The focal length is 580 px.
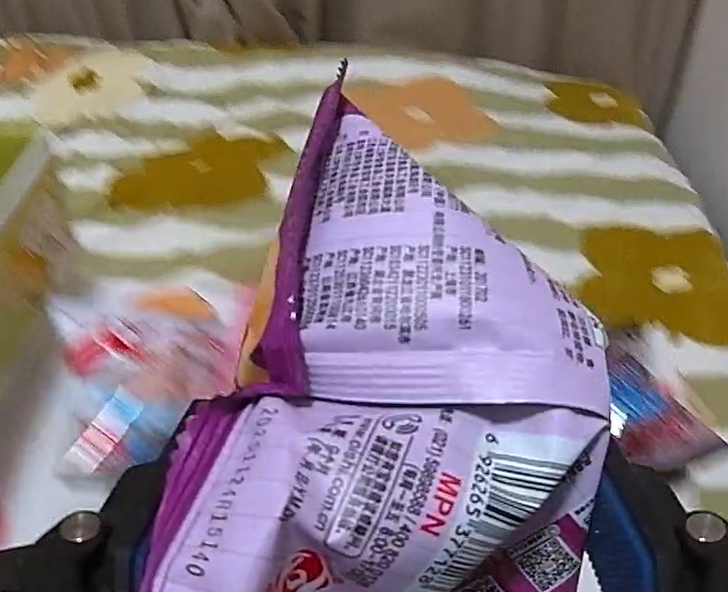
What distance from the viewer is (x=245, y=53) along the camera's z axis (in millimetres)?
1202

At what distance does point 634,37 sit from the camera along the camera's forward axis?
1243 millimetres

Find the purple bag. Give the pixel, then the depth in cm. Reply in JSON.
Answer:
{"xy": [377, 526], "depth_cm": 7.5}

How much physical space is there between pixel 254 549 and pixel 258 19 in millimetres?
1435

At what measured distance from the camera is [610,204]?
86.2cm

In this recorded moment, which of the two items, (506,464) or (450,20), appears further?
(450,20)

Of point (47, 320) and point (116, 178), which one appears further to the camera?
point (116, 178)

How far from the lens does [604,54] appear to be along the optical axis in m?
1.308

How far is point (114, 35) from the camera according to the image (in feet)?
4.682

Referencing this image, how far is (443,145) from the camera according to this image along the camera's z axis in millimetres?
981

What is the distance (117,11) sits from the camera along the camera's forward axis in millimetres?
1370

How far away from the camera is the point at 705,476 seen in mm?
524

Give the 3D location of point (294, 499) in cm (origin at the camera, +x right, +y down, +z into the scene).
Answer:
(-1.0, 2.8, 7.5)

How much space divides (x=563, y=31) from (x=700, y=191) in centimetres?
55.9

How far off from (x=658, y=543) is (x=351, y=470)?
49 millimetres

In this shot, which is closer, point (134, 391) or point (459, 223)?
point (459, 223)

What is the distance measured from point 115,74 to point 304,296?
1.219 meters

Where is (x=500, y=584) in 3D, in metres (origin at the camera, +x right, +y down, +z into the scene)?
(0.024, 0.052, 0.091)
